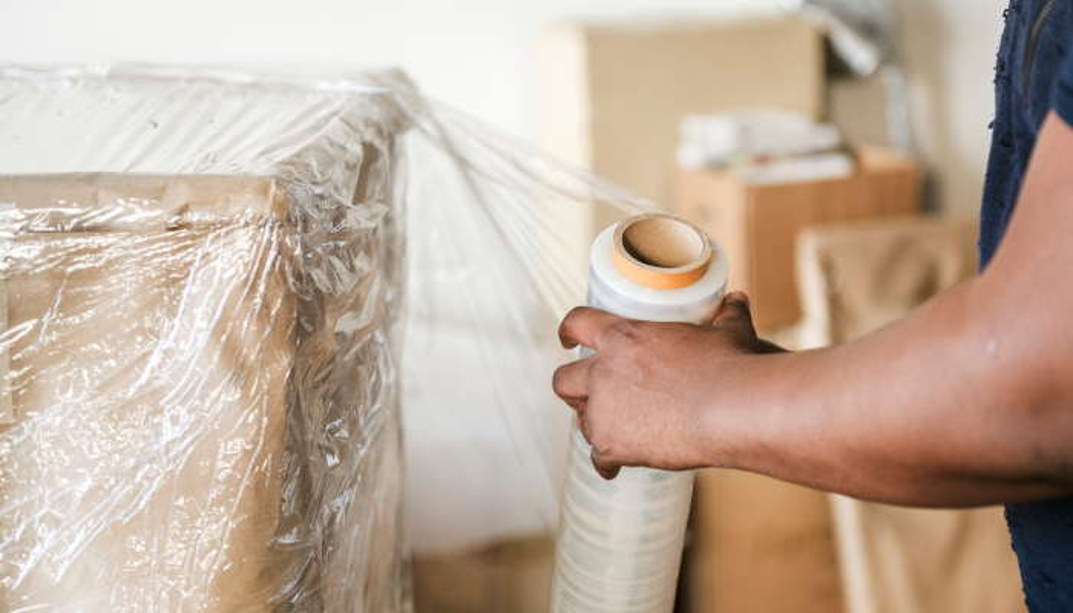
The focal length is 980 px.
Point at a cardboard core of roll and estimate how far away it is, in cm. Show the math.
Position in the image: (661, 252)
Edge pixels: (613, 242), (710, 259)
Size in the image = √((710 - 613)² + (259 - 242)²) = 98 px
Physical size ≈ 5.8 cm
Distance = focal length × physical size / size in the image = 980 × 5.8 / 98 = 58.0 cm
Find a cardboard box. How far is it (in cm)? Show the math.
Position in the image: (661, 88)
Edge pixels: (541, 115), (820, 54)
Size in the image = √((820 - 541)² + (115 - 54)²) = 286 px
Physical size ≈ 46.5 cm
Distance = focal length × physical size / size in the image = 980 × 46.5 / 286 = 159.3 cm
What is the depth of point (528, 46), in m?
1.68
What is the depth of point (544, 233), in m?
0.75
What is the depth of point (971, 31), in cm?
183.2
